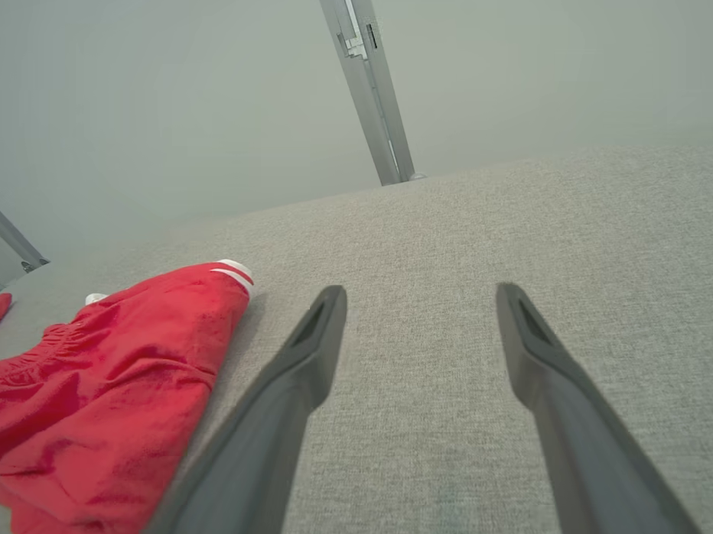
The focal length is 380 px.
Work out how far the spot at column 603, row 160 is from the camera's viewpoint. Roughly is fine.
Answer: 0.32m
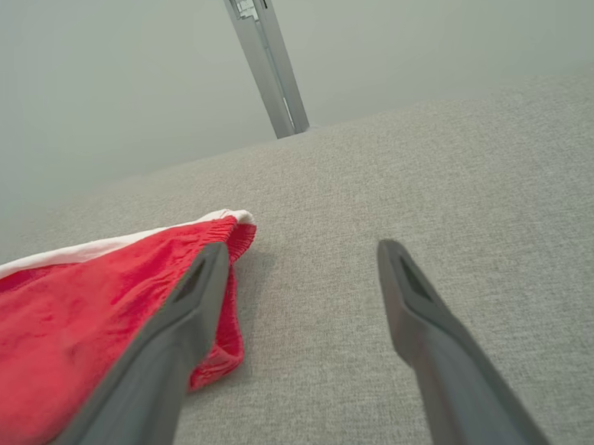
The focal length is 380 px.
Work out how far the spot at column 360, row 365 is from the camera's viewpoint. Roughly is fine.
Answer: 0.18m
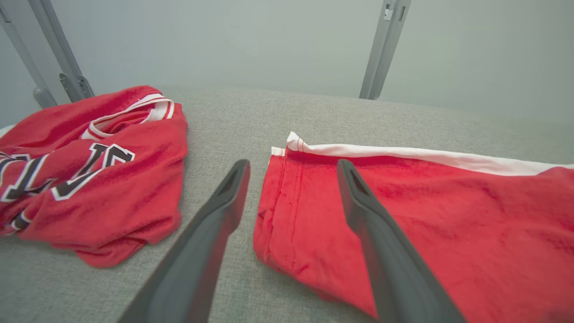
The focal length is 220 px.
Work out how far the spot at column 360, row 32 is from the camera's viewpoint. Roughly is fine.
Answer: 0.59m
